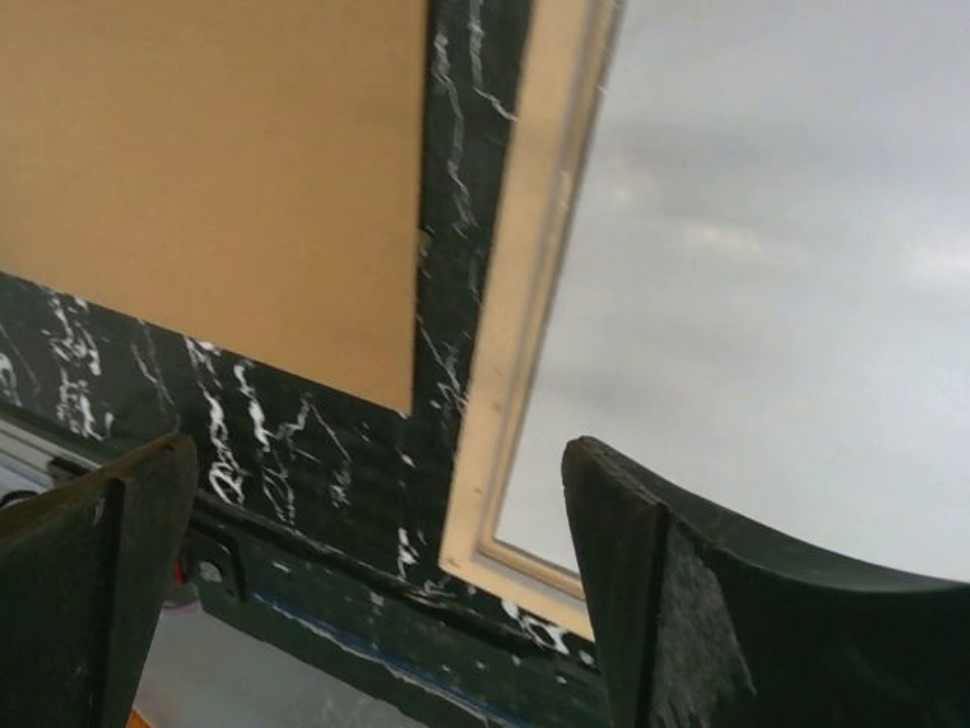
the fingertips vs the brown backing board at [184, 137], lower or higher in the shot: lower
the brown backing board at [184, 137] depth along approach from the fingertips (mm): 185
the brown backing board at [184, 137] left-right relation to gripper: left
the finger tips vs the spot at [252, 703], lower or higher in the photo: higher
